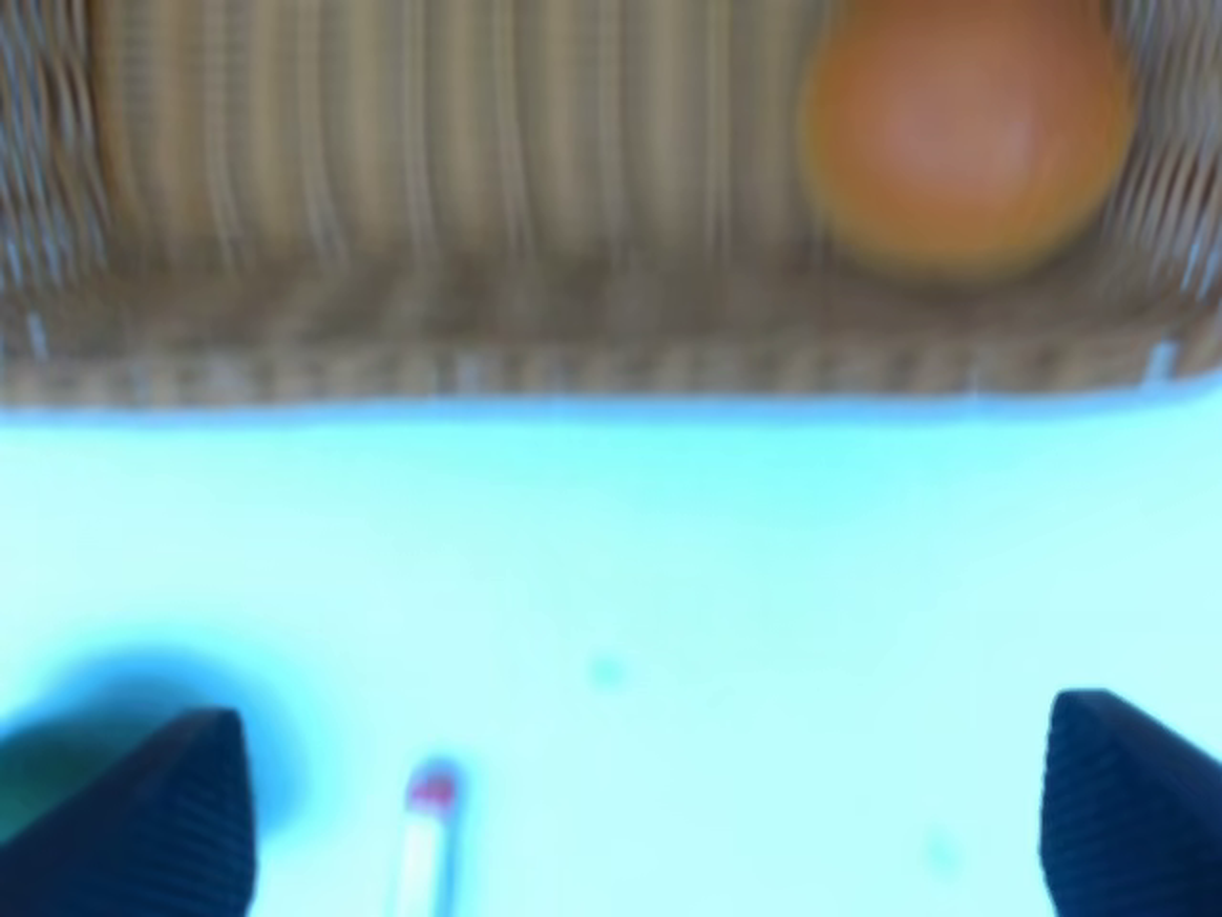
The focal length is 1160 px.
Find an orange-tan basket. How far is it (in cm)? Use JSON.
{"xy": [270, 199], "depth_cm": 29.5}
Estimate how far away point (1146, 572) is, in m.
0.30
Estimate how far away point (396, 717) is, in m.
0.32
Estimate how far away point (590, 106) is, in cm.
28.3
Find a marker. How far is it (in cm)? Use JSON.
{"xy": [430, 807], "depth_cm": 32.1}
